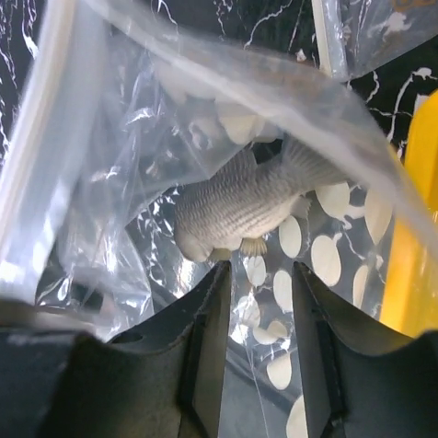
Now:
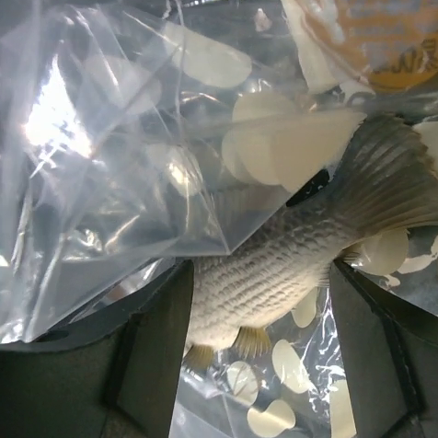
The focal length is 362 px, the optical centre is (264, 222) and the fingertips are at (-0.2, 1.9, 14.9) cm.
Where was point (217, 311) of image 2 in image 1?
[224, 229]
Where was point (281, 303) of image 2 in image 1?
[266, 224]
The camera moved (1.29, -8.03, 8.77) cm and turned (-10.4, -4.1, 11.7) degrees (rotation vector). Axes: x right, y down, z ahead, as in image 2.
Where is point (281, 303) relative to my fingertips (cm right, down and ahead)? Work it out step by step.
In image 1: (266, 224)
Lens distortion: small
Corrected for the turn = (266, 224) rotated by (10.4, 4.1, -11.7) degrees = (286, 155)
Shift in y = 155 - 303 = -148 px
Pixels from centre = 155 - 222 = -67 px
Depth = (focal length * move down - pixels from centre * move ahead) / shift = (362 * (-8.03) - (-67) * 8.77) / (-148) = (-2906.86 - (-587.59)) / (-148) = -2319.27 / (-148) = 15.7 cm
Right of the camera = (x - centre x) * depth / focal length = (281 - 264) * 15.7 / 362 = 0.7 cm
Down from the camera = (y - centre y) * depth / focal length = (303 - 222) * 15.7 / 362 = 3.5 cm
Offset = (right, down, depth) - fingertips = (0.7, 3.5, 15.7) - (-0.2, 1.9, 14.9) = (0.9, 1.6, 0.8) cm
Between the fingers? maybe
